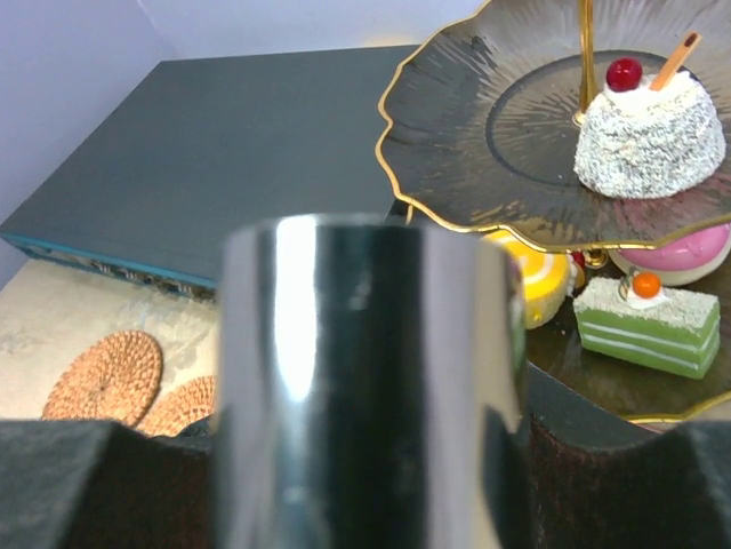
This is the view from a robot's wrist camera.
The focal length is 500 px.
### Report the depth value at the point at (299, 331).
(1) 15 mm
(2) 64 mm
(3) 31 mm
2

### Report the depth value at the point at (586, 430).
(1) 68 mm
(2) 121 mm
1

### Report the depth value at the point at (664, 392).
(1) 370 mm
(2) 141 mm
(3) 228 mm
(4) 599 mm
3

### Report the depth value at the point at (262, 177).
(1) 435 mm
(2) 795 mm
1

